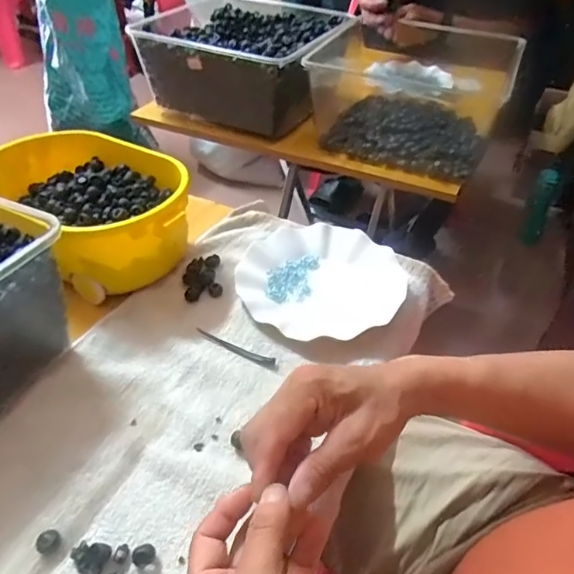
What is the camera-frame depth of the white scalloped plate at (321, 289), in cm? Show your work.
Edges: (234, 280), (408, 280)
Real size parallel to the image plane ≈ 19.4 cm
Size in pixels = 408 − 234 = 174 px
Focal length ≈ 500 px
Distance from the camera = focal length × real size ÷ size in pixels = 500 × 19.4 ÷ 174 = 55.7 cm
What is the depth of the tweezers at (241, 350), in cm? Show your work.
Edges: (198, 333), (277, 364)
Real size parallel to the image plane ≈ 8.5 cm
Size in pixels = √((277 − 198)² + (364 − 333)²) = 85 px
Distance from the camera = focal length × real size ÷ size in pixels = 500 × 8.5 ÷ 85 = 50.0 cm
